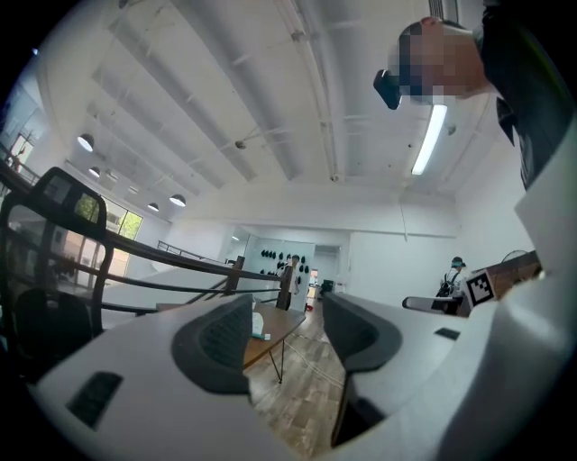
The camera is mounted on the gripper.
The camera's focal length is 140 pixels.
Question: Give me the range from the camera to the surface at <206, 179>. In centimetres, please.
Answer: It's roughly 418.2 cm from the lens.

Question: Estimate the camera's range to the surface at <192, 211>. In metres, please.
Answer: The camera is 4.988 m from the surface at <192, 211>.

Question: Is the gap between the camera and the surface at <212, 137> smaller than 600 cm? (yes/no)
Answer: Yes

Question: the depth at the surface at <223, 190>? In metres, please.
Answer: That's 4.743 m.

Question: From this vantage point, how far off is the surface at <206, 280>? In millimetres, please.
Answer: It's about 2524 mm away.

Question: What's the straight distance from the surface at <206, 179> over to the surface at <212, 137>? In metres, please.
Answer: The distance is about 1.857 m.

